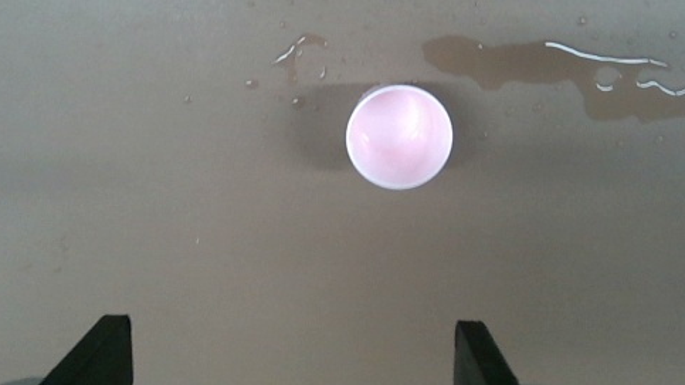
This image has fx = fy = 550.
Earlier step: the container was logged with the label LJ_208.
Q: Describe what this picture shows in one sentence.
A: A round, pink-lined cup with a white rim sits on a wet, grayish-brown surface, with two dark gripper fingers visible at the bottom edge.
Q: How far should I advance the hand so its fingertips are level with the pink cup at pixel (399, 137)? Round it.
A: 28 cm
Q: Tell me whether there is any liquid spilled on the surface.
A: Yes, there is.
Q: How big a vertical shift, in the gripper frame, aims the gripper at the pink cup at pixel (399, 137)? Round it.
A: up: 4 cm
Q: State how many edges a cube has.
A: A cube has 12 edges.
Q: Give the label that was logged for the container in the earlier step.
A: LJ_208
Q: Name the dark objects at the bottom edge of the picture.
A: They are the two fingers of the gripper.
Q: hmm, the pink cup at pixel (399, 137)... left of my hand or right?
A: right
